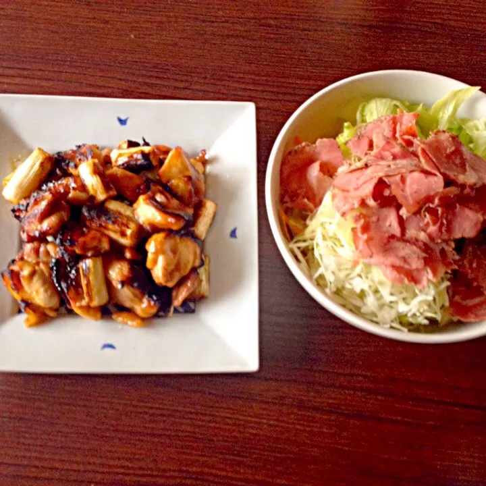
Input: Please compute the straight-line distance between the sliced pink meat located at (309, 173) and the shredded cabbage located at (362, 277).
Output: It comes to 3.5 in.
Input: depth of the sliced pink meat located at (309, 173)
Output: 20.9 in, roughly.
